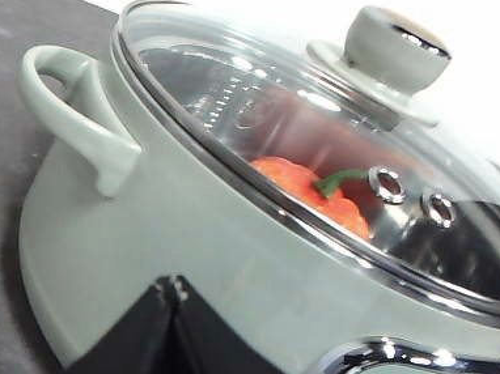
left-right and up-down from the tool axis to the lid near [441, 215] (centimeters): 14.2 to the right; 5.7 down
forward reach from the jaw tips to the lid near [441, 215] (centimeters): 17.2
